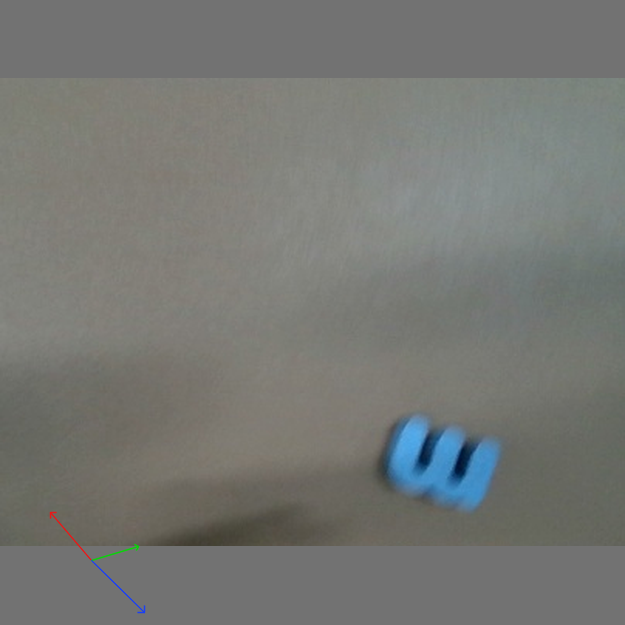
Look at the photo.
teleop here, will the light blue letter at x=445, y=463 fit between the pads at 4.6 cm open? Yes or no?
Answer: yes
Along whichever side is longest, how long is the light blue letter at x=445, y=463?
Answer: 4.0 cm
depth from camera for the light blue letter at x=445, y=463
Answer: 21.2 cm
